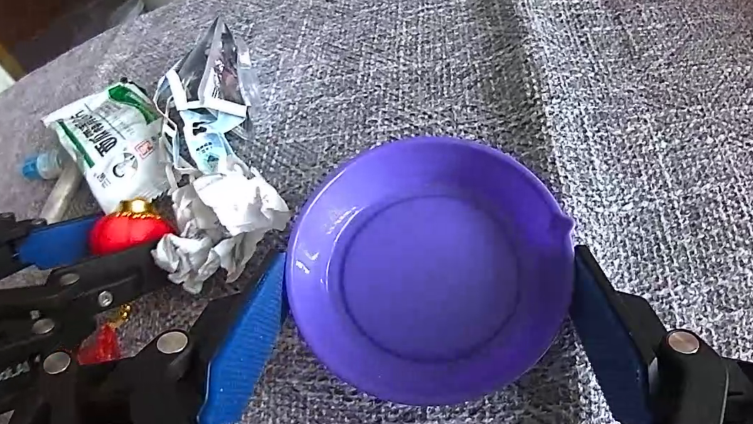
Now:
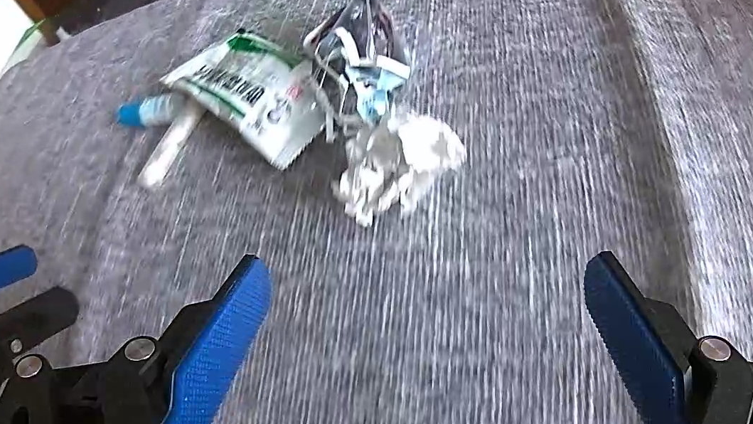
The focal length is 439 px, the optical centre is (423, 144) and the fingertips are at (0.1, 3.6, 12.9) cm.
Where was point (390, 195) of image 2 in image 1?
[209, 261]
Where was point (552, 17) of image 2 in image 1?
[430, 27]
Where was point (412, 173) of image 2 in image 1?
[230, 236]
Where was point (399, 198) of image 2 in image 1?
[220, 264]
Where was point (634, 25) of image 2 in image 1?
[527, 24]
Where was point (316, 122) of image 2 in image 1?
[164, 176]
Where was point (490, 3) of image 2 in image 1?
[364, 20]
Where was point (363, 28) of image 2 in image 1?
[208, 67]
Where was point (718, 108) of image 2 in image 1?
[639, 120]
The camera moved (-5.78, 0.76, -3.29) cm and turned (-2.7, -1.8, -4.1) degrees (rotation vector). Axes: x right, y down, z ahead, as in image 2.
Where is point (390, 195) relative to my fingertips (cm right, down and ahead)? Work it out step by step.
Same point in image 1: (209, 261)
Lens distortion: too large to triangulate
Depth ≈ 16.7 cm
Right of the camera = (x - centre x) * depth / focal length = (390 - 423) * 16.7 / 439 = -1.3 cm
Down from the camera = (y - centre y) * depth / focal length = (195 - 144) * 16.7 / 439 = 1.9 cm
Offset = (right, down, depth) - fingertips = (-1.3, 1.9, 16.7) - (0.1, 3.6, 12.9) = (-1.4, -1.7, 3.8) cm
Between the fingers? no
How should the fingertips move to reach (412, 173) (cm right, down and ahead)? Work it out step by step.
Same point in image 1: (230, 236)
Lens distortion: too large to triangulate
Depth ≈ 16.6 cm
Right of the camera = (x - centre x) * depth / focal length = (412 - 423) * 16.6 / 439 = -0.4 cm
Down from the camera = (y - centre y) * depth / focal length = (173 - 144) * 16.6 / 439 = 1.1 cm
Offset = (right, down, depth) - fingertips = (-0.4, 1.1, 16.6) - (0.1, 3.6, 12.9) = (-0.5, -2.5, 3.7) cm
Between the fingers? no
